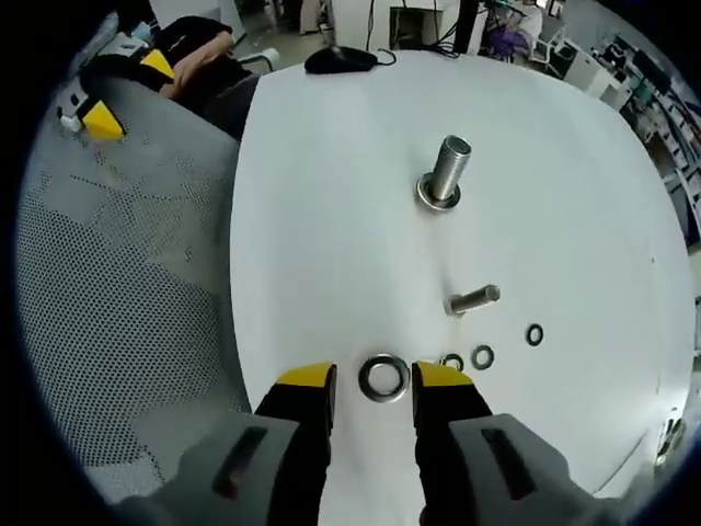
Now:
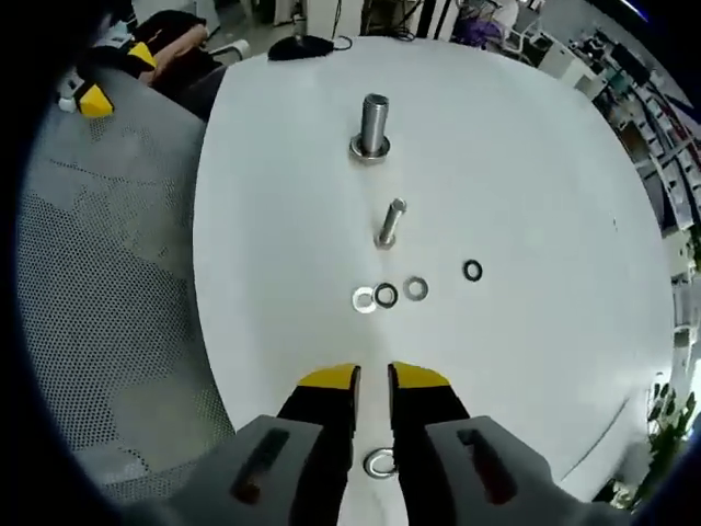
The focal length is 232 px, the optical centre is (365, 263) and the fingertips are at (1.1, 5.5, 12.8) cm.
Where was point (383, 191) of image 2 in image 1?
[452, 246]
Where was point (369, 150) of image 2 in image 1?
[438, 198]
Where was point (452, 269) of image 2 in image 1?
[517, 334]
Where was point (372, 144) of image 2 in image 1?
[443, 191]
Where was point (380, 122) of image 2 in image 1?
[457, 171]
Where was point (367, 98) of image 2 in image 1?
[446, 142]
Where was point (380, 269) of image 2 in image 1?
[448, 335]
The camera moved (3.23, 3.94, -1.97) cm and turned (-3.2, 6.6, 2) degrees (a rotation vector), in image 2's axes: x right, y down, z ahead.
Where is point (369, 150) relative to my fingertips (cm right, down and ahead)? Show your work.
Match in image 1: (438, 198)
Lens distortion: too large to triangulate
Depth ≈ 18.8 cm
Right of the camera ≈ 0.4 cm
Down from the camera ≈ -10.0 cm
From the fingertips = (right, down, depth) - fingertips = (0.4, -10.0, 18.8) - (1.1, 5.5, 12.8) = (-0.7, -15.5, 6.0) cm
Between the fingers? no
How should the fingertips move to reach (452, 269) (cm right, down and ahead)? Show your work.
Match in image 1: (517, 334)
Lens distortion: too large to triangulate
Depth ≈ 19.1 cm
Right of the camera ≈ 7.6 cm
Down from the camera ≈ 0.5 cm
From the fingertips = (right, down, depth) - fingertips = (7.6, 0.5, 19.1) - (1.1, 5.5, 12.8) = (6.5, -5.0, 6.3) cm
Between the fingers? no
